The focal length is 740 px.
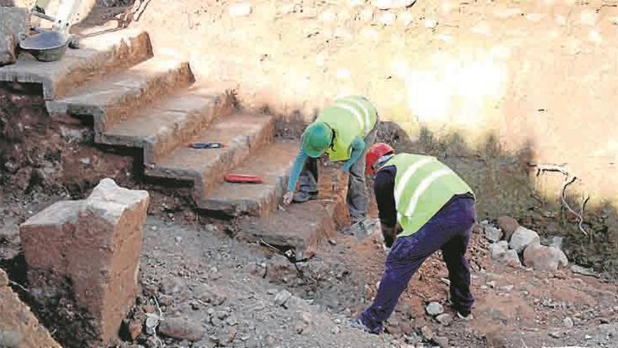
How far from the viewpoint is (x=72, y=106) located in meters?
5.39

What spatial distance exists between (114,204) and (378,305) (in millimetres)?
1733

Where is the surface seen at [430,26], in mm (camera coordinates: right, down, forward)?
(1018, -1232, 6168)

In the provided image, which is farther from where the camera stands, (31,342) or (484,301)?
(484,301)

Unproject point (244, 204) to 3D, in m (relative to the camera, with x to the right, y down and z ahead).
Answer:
(-0.48, 0.22, 5.41)

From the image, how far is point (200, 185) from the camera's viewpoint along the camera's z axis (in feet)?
17.7

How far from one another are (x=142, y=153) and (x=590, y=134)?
3.55 meters

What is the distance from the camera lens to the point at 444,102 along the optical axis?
6242 mm

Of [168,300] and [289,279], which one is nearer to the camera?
[168,300]

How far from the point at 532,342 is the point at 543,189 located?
1900mm

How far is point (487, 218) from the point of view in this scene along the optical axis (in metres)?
6.36

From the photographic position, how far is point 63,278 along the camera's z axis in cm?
364

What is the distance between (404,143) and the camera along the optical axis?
21.0 feet

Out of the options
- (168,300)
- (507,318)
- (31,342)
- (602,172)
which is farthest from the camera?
(602,172)

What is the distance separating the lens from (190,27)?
6.67 meters

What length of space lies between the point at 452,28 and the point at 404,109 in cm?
78

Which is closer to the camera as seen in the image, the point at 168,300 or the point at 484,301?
the point at 168,300

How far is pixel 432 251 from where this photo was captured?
439 centimetres

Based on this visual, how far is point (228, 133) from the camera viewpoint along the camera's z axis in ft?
20.1

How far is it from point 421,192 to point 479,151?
2.13 m

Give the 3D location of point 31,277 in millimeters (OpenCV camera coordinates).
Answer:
(-1390, 518, 3703)

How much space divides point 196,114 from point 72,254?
102 inches

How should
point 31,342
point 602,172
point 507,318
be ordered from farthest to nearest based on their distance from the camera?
point 602,172
point 507,318
point 31,342
